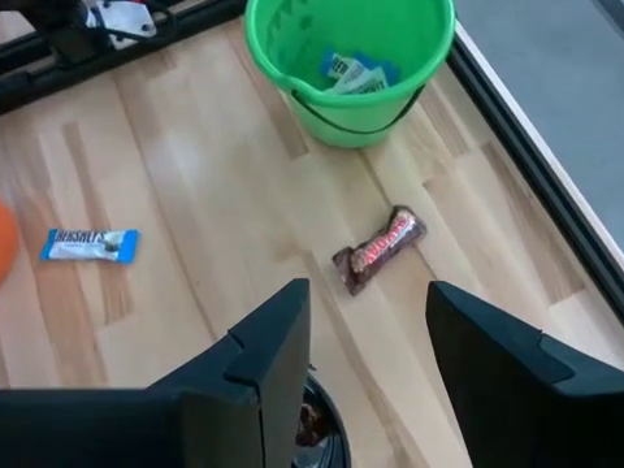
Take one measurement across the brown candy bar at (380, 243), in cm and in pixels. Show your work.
Actual span ≈ 9.1 cm
Opposite edges: (342, 277), (414, 214)
Span in pixels = √((414 - 342)² + (277 - 214)²) = 96 px
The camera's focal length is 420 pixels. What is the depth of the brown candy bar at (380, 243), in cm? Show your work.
Depth = focal length × actual span / span in pixels = 420 × 9.1 / 96 = 39.8 cm
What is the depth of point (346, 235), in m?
0.422
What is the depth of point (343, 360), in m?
0.387
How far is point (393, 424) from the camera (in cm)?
37.0
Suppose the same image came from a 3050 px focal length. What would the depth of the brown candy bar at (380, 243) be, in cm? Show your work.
Depth = focal length × actual span / span in pixels = 3050 × 9.1 / 96 = 289.1 cm
